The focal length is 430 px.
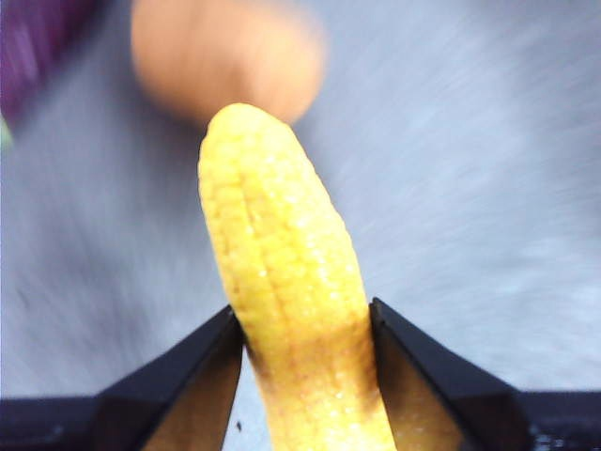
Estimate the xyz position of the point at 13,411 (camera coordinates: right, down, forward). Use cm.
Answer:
(-4.9, 3.1, 7.1)

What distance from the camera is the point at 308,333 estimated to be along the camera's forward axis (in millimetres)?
102

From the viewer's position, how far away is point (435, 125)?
0.274 metres

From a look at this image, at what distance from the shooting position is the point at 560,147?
0.289 meters

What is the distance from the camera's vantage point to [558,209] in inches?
11.18

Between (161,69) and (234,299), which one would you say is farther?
(161,69)

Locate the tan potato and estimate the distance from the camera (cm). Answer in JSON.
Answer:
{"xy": [225, 56], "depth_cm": 19.4}

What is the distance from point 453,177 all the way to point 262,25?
0.487ft

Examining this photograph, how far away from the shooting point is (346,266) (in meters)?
0.106

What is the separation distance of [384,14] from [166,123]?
154 millimetres

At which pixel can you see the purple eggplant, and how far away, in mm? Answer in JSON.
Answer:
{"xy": [37, 37], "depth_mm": 202}

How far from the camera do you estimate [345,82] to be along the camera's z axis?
26.5 centimetres

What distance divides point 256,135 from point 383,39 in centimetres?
20.6

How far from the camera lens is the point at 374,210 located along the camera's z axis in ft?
0.852

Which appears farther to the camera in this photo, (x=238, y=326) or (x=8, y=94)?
(x=8, y=94)

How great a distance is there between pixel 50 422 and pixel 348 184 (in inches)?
7.99

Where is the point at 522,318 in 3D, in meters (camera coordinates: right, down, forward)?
(0.136, 0.059, 0.270)

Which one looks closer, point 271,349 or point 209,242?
point 271,349

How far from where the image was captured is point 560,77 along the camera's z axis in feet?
0.964
